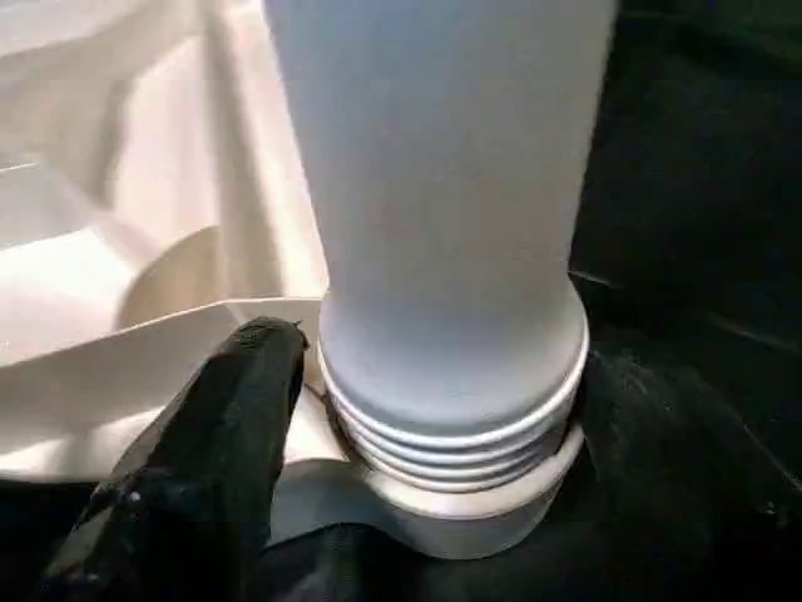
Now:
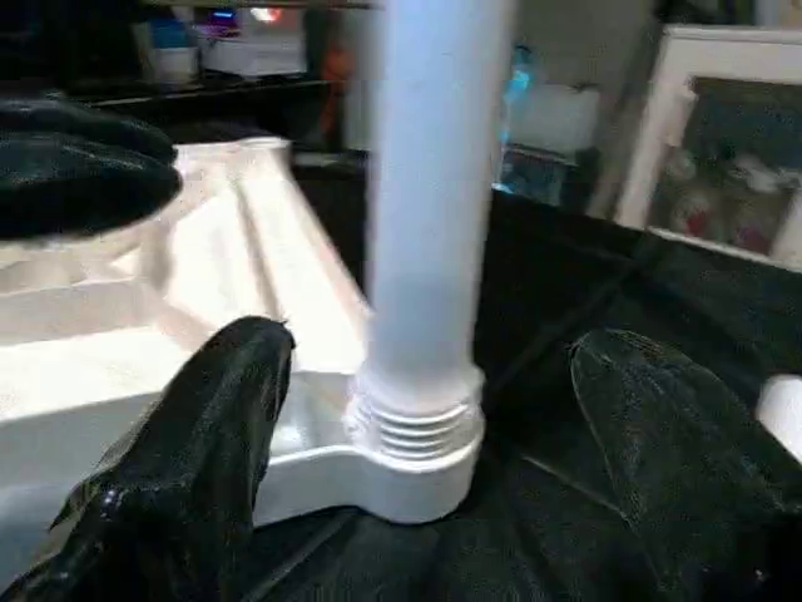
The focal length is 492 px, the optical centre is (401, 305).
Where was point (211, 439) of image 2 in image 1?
on the gripper
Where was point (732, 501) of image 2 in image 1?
on the gripper
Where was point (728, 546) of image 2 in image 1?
on the gripper
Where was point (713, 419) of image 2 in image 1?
on the gripper
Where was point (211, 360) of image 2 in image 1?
on the gripper
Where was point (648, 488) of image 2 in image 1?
on the gripper
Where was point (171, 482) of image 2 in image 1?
on the gripper
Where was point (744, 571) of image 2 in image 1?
on the gripper
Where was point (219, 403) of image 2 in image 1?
on the gripper
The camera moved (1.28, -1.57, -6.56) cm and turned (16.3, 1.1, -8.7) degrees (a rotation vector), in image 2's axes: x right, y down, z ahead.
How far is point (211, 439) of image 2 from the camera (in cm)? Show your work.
Match in image 1: it moves with the camera, so can't triangulate
Depth by eye ≈ 6.3 cm
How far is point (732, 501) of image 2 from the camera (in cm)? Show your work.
Match in image 1: it moves with the camera, so can't triangulate
Depth by eye ≈ 6.0 cm
